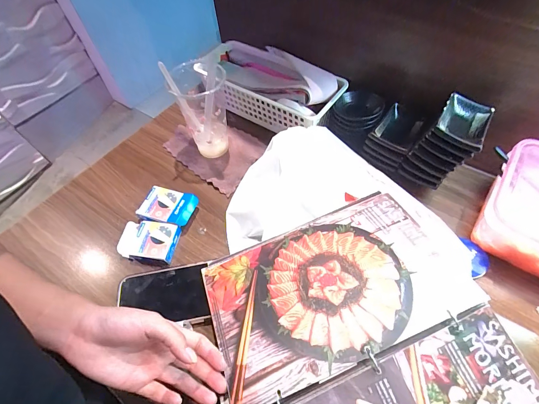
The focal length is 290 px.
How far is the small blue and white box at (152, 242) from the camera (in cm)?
45.6
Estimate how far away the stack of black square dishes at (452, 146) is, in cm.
46.9
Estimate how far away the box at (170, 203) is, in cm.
48.5
